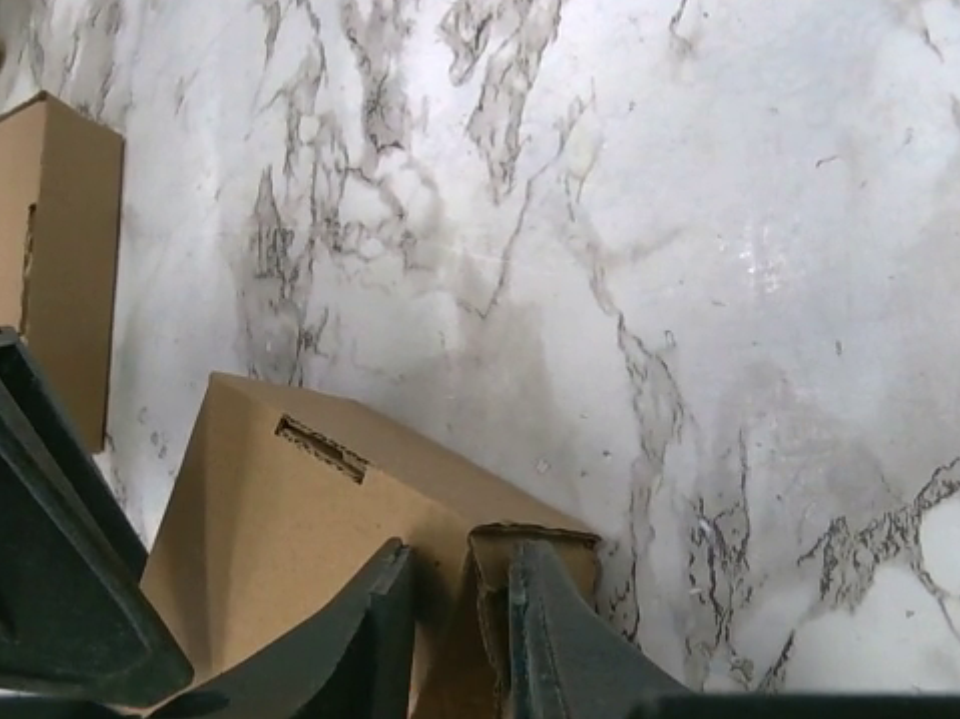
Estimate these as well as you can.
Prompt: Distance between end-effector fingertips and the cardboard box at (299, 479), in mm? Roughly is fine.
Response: 42

